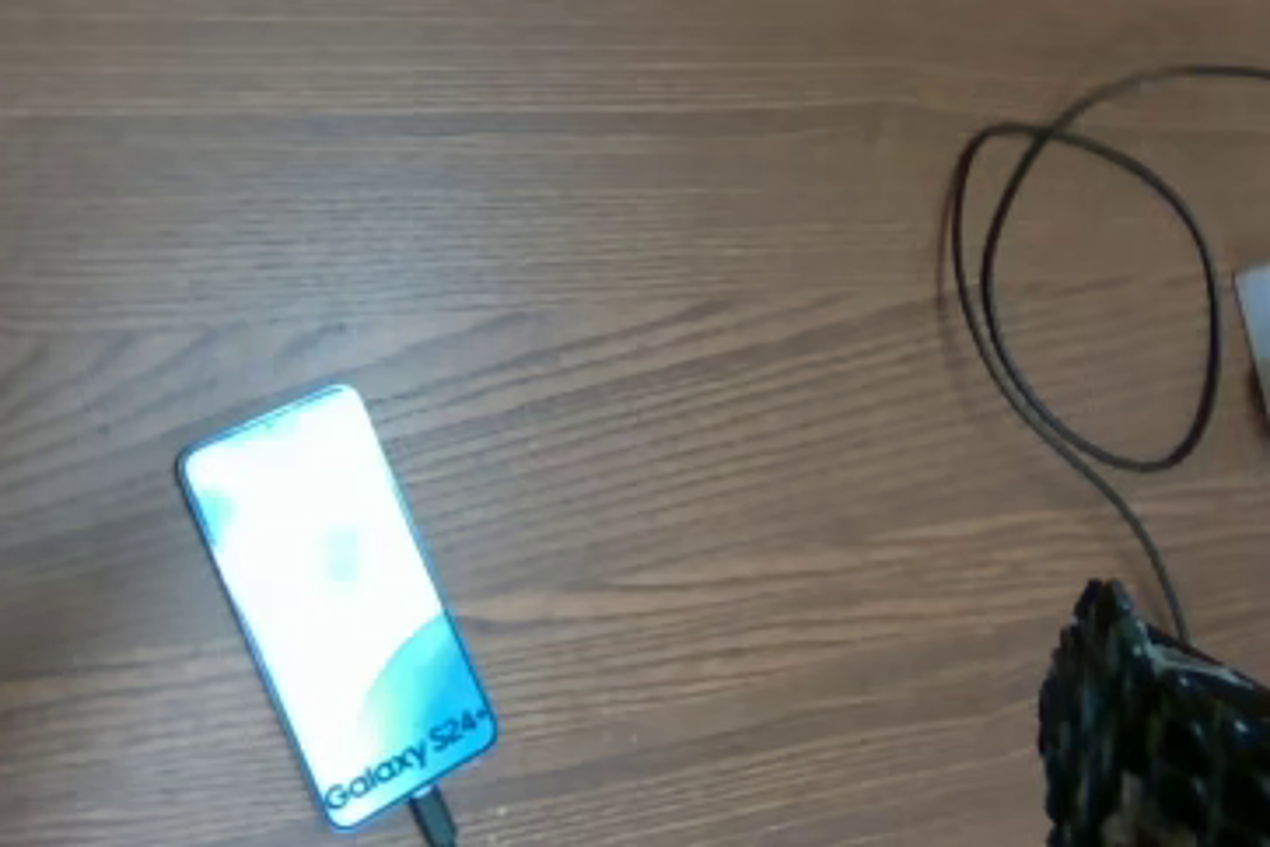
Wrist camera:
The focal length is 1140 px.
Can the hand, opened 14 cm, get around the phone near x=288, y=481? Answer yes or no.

yes

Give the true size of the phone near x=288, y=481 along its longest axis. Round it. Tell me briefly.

Around 16 cm, longest side.

